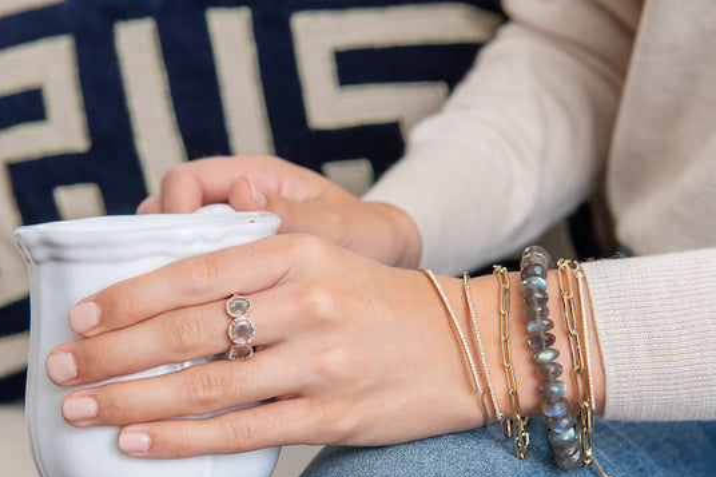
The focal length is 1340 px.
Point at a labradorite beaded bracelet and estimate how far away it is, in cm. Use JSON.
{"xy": [548, 357], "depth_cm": 49.0}
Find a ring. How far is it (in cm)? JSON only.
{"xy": [239, 328], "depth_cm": 46.2}
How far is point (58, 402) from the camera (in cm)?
45.8
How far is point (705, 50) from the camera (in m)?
0.612
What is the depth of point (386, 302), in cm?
49.2
